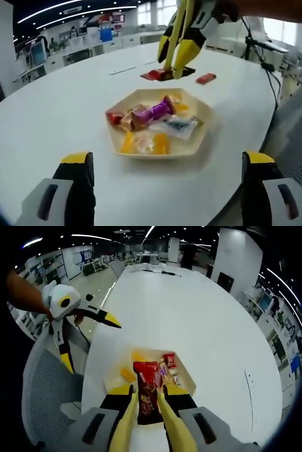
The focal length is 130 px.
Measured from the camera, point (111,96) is 392 mm away.
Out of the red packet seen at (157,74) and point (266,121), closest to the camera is the red packet seen at (157,74).
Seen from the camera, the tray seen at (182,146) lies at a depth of 214 mm.
